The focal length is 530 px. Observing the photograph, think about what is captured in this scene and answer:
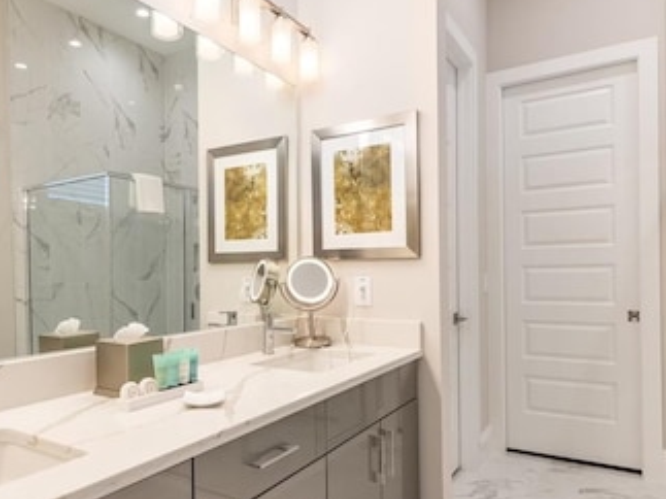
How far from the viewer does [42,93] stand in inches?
49.4

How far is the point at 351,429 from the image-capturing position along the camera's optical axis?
150 centimetres

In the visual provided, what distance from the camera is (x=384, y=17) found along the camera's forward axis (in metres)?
2.17

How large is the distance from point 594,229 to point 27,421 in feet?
9.91

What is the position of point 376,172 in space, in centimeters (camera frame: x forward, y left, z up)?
(213, -15, 30)

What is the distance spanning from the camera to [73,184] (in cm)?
132

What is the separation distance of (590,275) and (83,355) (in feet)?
9.19

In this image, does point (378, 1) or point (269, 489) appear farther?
point (378, 1)

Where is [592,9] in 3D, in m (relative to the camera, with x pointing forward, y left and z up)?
(3.19, -1.41, 1.32)

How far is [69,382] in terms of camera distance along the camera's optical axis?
1.24m

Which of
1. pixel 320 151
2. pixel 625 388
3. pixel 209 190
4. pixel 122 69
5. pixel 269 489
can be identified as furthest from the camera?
pixel 625 388

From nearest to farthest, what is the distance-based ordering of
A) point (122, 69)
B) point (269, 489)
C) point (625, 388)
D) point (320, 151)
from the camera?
point (269, 489) < point (122, 69) < point (320, 151) < point (625, 388)

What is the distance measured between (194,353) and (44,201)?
0.55 meters

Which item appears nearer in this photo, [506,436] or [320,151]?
[320,151]

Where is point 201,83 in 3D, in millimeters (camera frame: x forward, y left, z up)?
(1824, 474, 576)

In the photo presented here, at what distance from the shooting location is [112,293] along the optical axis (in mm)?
1430

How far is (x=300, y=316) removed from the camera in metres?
2.20

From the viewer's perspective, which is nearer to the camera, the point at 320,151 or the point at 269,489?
the point at 269,489

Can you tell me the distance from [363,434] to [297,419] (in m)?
0.40

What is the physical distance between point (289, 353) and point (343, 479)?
65 cm

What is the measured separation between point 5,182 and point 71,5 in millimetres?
532

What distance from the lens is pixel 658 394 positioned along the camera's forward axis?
9.62 ft

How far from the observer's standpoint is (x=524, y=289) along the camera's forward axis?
10.9 ft
